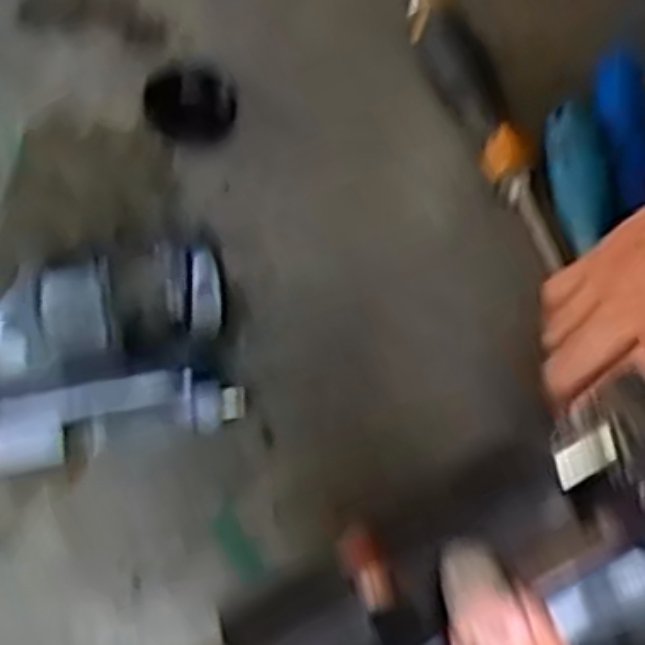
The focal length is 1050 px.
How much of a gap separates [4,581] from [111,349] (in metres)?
0.100

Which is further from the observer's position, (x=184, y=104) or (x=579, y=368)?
(x=184, y=104)

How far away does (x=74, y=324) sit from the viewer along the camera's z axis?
375mm

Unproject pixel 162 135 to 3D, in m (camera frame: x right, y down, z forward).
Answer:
(-0.079, -0.092, 0.518)

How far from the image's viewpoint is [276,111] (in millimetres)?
528

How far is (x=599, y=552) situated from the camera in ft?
0.724

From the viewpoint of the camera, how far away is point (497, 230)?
1.659 ft

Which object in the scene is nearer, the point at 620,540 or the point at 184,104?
the point at 620,540

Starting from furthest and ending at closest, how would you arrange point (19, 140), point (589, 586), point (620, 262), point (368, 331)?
1. point (19, 140)
2. point (368, 331)
3. point (620, 262)
4. point (589, 586)

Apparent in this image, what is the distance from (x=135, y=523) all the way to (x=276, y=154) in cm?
20.2

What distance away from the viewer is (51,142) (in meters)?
0.522

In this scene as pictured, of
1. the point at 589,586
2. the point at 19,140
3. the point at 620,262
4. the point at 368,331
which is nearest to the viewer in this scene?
the point at 589,586

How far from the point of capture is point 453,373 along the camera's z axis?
459 millimetres

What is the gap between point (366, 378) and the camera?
456 mm

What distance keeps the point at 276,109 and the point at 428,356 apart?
0.155 m

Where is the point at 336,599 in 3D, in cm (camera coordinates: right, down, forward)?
(0.3, 6.1, 22.7)

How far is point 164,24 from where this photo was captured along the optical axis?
547 millimetres

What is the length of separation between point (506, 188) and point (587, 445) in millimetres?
286

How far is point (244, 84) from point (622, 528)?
1.179 feet

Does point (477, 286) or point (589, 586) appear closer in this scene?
point (589, 586)

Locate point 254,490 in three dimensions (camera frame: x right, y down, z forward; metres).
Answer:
(-0.027, 0.068, 0.416)

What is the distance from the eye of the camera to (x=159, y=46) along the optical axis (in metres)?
0.541

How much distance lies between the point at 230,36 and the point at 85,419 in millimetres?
230
